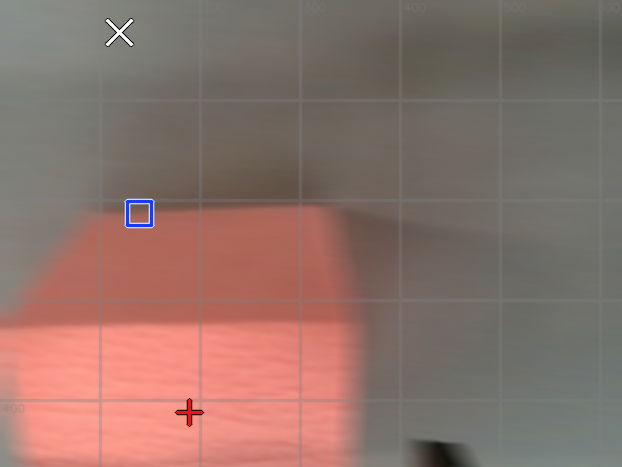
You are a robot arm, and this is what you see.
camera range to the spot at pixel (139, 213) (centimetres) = 16.7
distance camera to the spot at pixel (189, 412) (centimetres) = 11.9
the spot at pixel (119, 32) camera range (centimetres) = 15.5
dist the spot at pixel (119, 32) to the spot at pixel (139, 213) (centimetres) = 4.2
